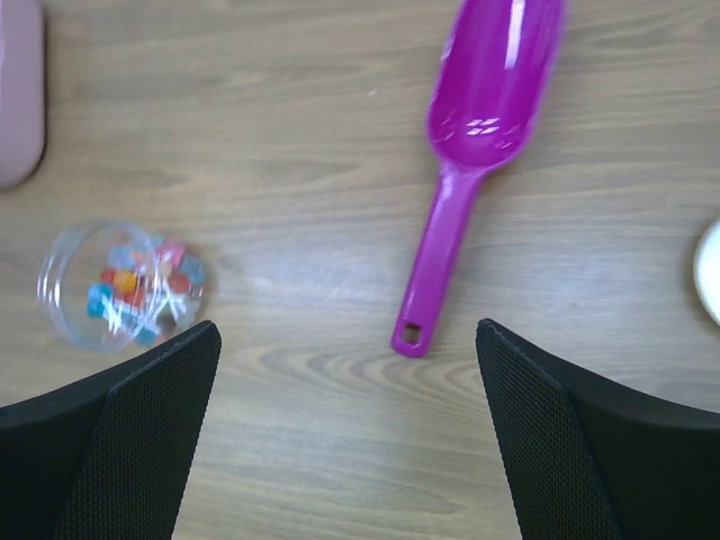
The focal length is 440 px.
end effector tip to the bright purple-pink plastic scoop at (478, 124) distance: 17.8 centimetres
